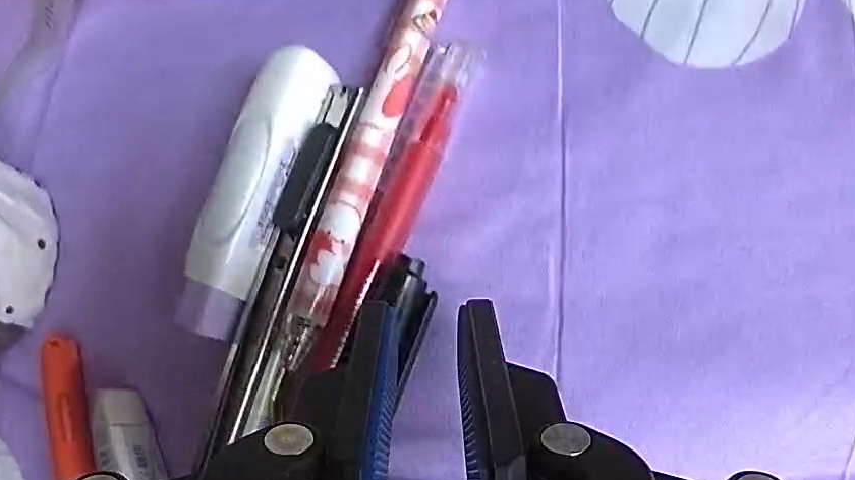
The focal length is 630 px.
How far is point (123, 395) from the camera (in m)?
0.153
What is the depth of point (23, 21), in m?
0.253
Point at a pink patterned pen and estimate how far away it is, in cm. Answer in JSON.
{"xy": [396, 113], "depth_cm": 15.9}
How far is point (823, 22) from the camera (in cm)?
14.4
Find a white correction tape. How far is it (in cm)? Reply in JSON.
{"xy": [253, 174], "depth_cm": 15.0}
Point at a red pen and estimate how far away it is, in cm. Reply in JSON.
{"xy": [416, 174], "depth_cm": 15.2}
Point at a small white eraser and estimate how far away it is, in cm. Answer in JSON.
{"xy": [126, 438], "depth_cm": 14.5}
